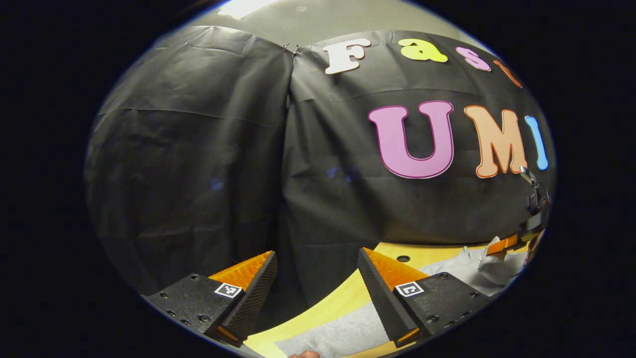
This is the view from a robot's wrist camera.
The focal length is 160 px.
Operator: Tell me which of the point at x=252, y=147 and the black cloth booth wall located at x=198, y=149 sits nearer to the lens.
Robot: black cloth booth wall located at x=198, y=149
Operator: Which one is more distant from the lens: the point at x=358, y=164 or the yellow wooden table located at x=343, y=293?
Robot: point at x=358, y=164
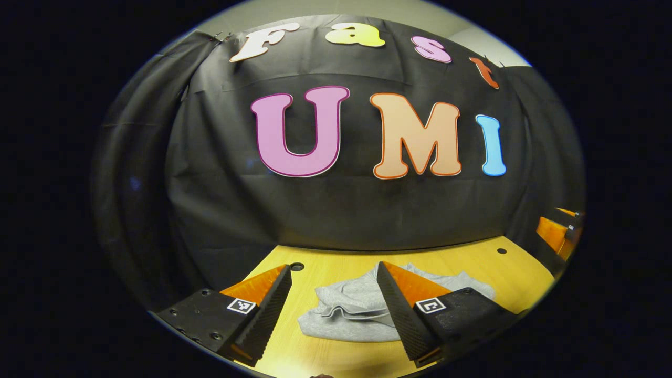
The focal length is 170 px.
Operator: Tell me which of the point at x=304, y=94 and the light wood-grain table located at x=341, y=262 sits nearer to the lens.
Robot: point at x=304, y=94
Operator: Which one is more distant from the lens: the point at x=285, y=271 or the point at x=425, y=222?
Robot: point at x=425, y=222
